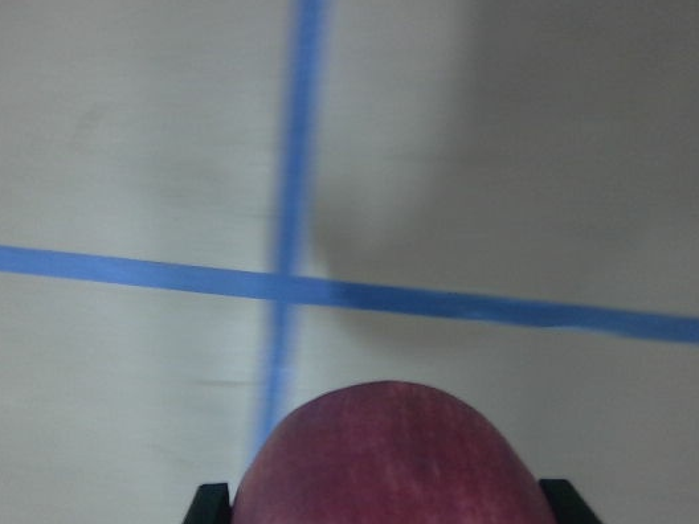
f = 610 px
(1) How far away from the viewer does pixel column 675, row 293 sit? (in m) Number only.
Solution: 0.219
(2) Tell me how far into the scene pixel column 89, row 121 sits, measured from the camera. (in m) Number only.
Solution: 0.207
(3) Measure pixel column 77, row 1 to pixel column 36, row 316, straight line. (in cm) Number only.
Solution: 11.4
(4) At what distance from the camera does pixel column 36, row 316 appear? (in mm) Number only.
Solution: 230
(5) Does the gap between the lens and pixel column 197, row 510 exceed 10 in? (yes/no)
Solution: no
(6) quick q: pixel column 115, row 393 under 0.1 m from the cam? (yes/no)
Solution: no
